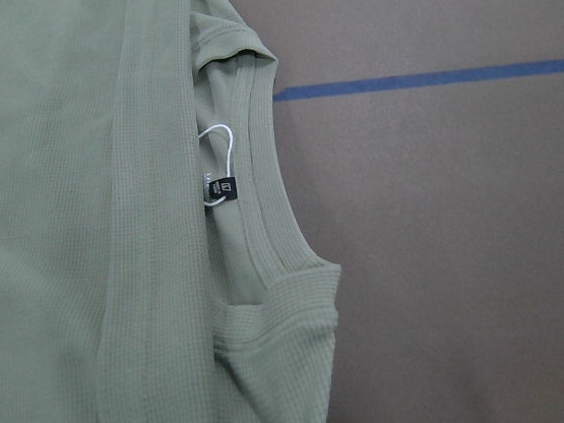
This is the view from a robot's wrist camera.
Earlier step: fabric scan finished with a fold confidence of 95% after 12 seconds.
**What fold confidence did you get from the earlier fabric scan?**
95%

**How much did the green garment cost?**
Can't tell from the photo

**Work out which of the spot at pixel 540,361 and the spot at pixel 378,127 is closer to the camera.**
the spot at pixel 540,361

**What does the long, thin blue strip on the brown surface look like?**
A strip of tape

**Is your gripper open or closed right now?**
Can't tell, gripper not in view

